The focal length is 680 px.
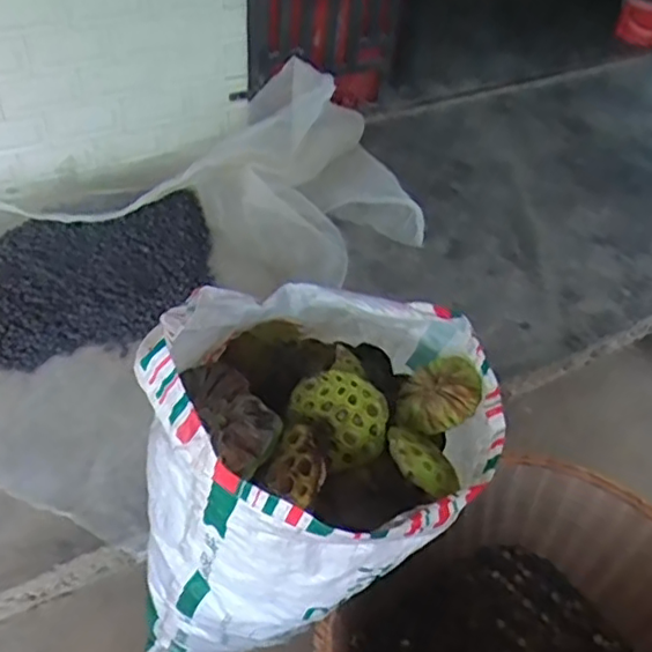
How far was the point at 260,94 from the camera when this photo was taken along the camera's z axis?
75.03 inches

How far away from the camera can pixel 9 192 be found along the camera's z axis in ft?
6.072

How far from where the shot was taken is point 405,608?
1.236 meters

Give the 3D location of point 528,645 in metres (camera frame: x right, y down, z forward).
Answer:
(0.349, 0.550, 1.179)

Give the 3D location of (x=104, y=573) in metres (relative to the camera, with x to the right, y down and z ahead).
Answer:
(-0.424, 0.475, 1.313)

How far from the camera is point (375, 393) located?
0.745m

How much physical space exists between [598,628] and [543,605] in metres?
0.098

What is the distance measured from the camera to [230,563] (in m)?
0.796

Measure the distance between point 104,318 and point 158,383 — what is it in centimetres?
99.4

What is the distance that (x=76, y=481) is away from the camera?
4.432ft

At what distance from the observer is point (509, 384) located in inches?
67.17

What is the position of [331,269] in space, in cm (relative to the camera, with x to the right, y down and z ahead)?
(1.3, -14.4, 175.5)

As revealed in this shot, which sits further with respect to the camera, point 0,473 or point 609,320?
point 609,320

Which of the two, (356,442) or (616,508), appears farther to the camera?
(616,508)

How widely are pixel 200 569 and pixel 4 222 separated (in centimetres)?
122.0

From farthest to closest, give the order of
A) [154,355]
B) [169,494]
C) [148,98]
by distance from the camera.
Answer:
[148,98], [169,494], [154,355]

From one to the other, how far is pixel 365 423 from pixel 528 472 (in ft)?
1.848

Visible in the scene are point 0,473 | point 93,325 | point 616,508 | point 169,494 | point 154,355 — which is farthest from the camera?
point 93,325

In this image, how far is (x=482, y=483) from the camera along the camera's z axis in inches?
26.51

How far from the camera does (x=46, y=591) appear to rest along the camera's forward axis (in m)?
1.262

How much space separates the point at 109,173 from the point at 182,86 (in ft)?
1.118

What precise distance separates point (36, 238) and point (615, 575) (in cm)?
151.9

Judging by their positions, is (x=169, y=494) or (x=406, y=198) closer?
(x=169, y=494)
